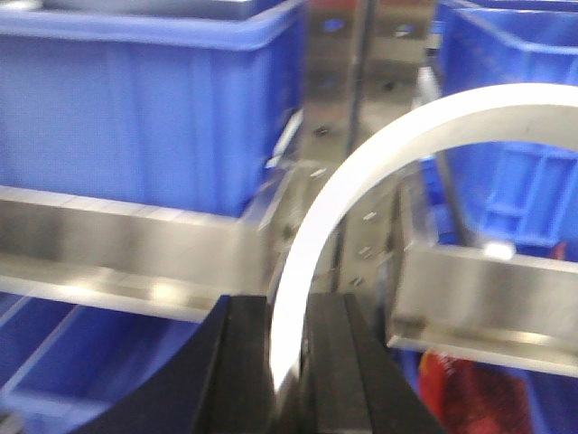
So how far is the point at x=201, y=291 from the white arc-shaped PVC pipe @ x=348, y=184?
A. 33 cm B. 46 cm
A
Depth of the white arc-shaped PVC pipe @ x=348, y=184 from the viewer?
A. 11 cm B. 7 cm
A
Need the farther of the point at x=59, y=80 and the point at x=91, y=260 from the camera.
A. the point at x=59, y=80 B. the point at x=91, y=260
B
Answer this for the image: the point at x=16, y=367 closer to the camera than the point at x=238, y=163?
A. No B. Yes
A
